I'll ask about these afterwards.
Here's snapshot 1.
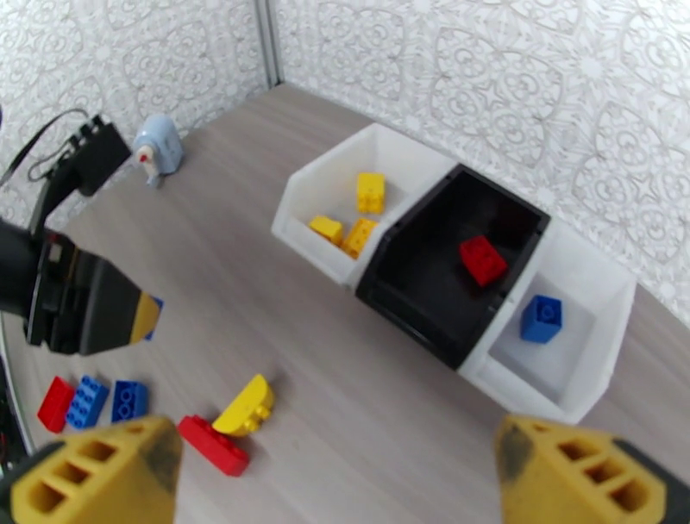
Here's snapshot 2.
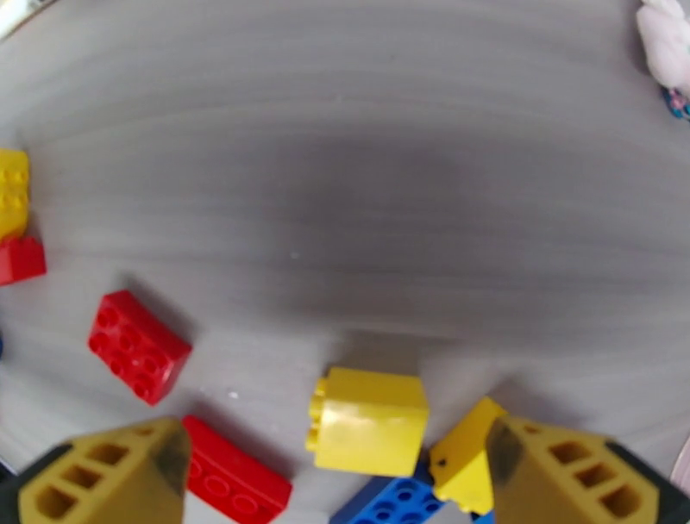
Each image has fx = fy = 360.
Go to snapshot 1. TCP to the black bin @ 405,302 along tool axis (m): 0.21
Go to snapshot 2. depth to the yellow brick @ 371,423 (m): 0.12
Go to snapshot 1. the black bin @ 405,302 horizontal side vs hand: right
